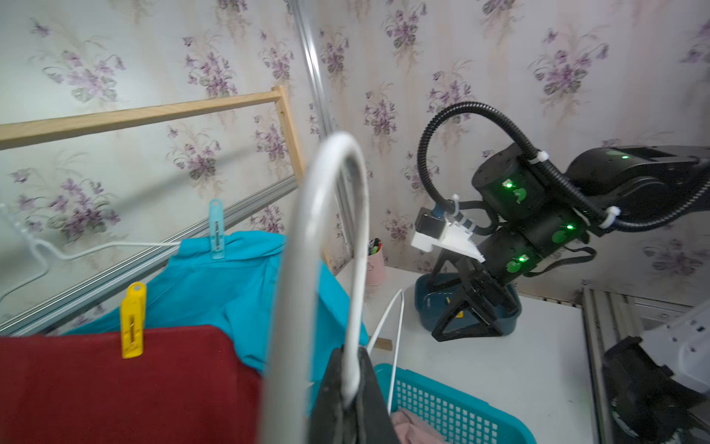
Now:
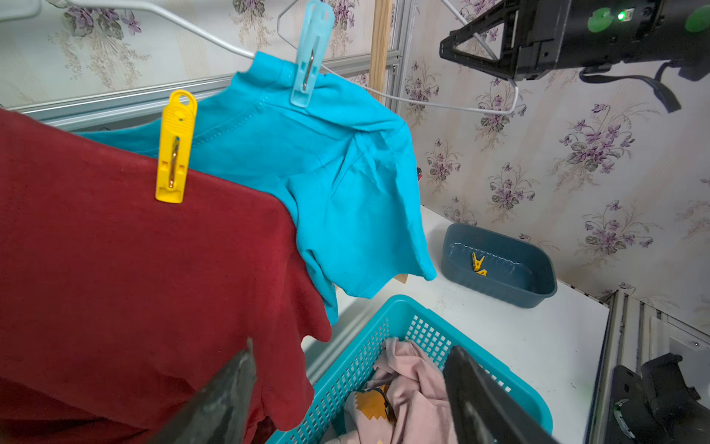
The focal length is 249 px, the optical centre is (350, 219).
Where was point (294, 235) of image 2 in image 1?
[232, 348]
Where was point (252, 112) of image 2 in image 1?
[187, 273]
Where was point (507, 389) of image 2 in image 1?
[494, 426]
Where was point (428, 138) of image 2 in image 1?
[379, 210]
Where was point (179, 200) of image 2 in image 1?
[139, 353]
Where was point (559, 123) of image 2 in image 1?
[466, 171]
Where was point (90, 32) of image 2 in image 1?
[81, 235]
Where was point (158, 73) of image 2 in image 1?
[136, 244]
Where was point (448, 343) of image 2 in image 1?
[434, 399]
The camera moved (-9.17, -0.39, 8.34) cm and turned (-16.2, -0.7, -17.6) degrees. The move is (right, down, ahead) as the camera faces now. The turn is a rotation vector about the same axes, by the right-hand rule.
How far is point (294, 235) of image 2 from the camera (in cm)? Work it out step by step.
Same point in image 1: (232, 348)
Lens distortion: small, but non-square pixels can throw off triangulation
Depth ≈ 18.5 cm
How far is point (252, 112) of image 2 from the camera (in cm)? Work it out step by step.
Same point in image 1: (187, 273)
Lens distortion: small
With the camera's turn undone = (187, 273) rotated by (16.2, 0.7, 17.6) degrees = (192, 152)
Disparity in x = 192 − 252 = -60 px
Pixels from centre = 192 − 350 = -158 px
Depth = (focal length × move right − pixels from centre × move ahead) / disparity = (249 × (-9.17) − (-158) × 8.34) / (-60) = (-2283.33 − (-1317.72)) / (-60) = -965.61 / (-60) = 16.1 cm
